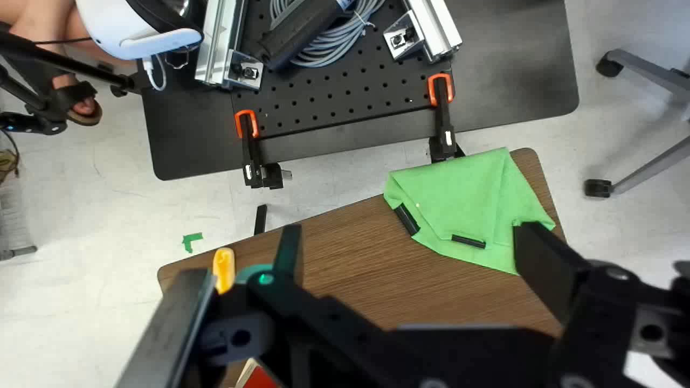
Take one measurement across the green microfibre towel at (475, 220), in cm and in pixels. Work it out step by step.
Physical size ~ 19.4 cm
Edges: (438, 163), (510, 273)
Size in the image = sqrt((510 - 438)**2 + (273 - 163)**2) = 131 px
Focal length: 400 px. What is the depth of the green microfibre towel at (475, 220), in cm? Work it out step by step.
Depth = focal length * physical size / size in the image = 400 * 19.4 / 131 = 59.2 cm
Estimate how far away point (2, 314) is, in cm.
151.6
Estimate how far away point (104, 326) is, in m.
1.477
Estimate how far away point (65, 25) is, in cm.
74.8
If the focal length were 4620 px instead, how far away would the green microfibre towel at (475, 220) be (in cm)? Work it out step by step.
Depth = focal length * physical size / size in the image = 4620 * 19.4 / 131 = 684.2 cm
